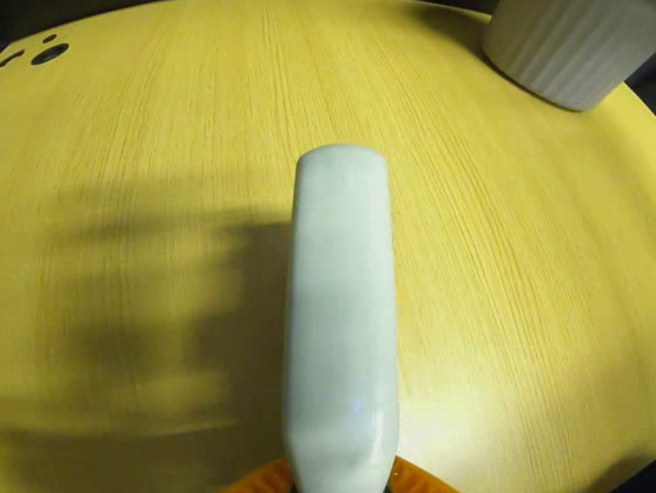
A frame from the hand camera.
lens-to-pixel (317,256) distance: 11 cm
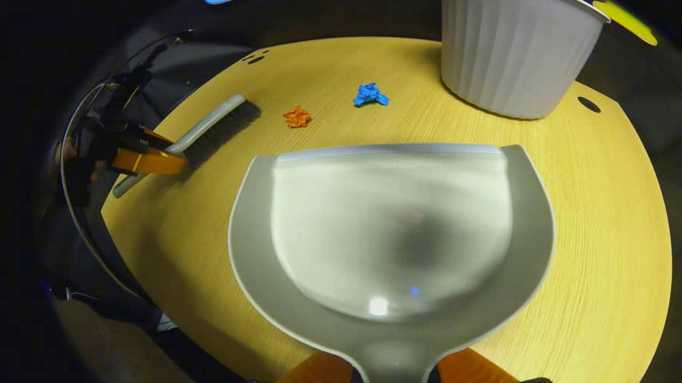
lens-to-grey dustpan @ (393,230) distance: 16 cm
